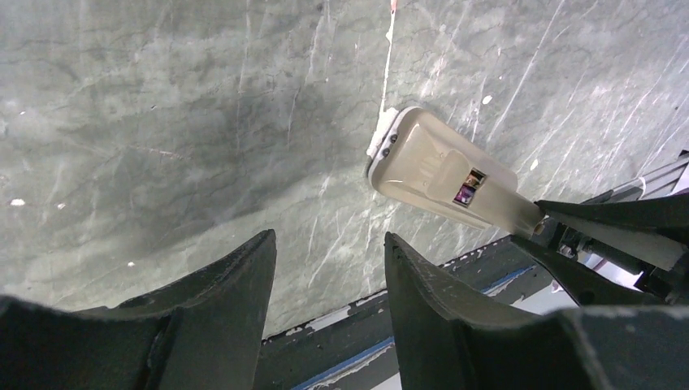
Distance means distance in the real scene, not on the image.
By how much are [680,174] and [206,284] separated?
0.784 metres

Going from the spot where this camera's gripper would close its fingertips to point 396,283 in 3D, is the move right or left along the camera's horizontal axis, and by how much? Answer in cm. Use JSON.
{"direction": "right", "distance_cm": 2.3}

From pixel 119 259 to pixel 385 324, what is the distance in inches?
7.96

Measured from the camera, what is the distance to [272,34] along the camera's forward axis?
13.4 centimetres

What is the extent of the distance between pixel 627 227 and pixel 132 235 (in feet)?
0.724

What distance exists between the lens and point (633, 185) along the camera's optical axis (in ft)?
1.556

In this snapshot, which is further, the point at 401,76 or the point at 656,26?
the point at 656,26

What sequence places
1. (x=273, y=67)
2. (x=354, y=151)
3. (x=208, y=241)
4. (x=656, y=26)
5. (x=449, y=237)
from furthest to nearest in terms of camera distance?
(x=656, y=26) > (x=449, y=237) > (x=354, y=151) > (x=208, y=241) > (x=273, y=67)

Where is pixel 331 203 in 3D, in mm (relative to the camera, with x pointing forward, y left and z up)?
(191, 6, -3)

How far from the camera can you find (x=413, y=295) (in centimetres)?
8.8

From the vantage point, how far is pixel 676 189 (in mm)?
598

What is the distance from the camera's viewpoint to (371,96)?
17.3cm

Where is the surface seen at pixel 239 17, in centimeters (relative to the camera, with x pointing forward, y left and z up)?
(12.5, 3.8, 6.5)

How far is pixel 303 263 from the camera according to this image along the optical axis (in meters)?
0.201

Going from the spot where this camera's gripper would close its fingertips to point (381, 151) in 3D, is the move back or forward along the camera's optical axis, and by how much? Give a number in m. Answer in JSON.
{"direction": "forward", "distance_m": 0.042}

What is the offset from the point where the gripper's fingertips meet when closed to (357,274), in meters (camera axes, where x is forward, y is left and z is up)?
(0.083, -0.015, -0.033)

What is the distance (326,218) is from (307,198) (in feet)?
0.065

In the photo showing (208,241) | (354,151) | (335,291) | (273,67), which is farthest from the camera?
(335,291)

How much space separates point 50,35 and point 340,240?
0.154 meters

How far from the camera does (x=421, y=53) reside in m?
0.177

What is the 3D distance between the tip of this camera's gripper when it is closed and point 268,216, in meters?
0.039

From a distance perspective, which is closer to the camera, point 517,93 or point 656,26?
point 517,93

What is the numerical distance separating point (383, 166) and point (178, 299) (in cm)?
13.1

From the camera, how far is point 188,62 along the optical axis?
0.404ft

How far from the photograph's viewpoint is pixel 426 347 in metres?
0.076

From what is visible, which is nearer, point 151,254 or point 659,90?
point 151,254

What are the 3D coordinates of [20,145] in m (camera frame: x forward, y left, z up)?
(0.109, 0.101, 0.016)
